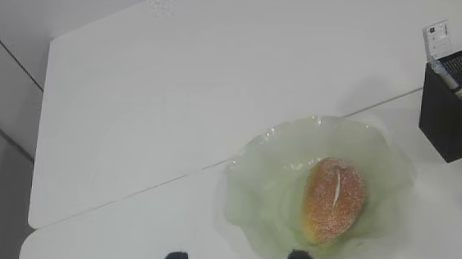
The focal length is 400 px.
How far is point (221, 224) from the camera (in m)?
0.55
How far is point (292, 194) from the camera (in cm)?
54.4
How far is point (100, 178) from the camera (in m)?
0.68
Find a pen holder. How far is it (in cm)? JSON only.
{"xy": [455, 124], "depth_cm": 45.7}
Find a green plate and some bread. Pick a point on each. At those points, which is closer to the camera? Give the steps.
Green plate: at (267, 175), depth ~ 55.5 cm
Bread: at (335, 189), depth ~ 45.6 cm
Depths: 45.6 < 55.5
Closer: bread
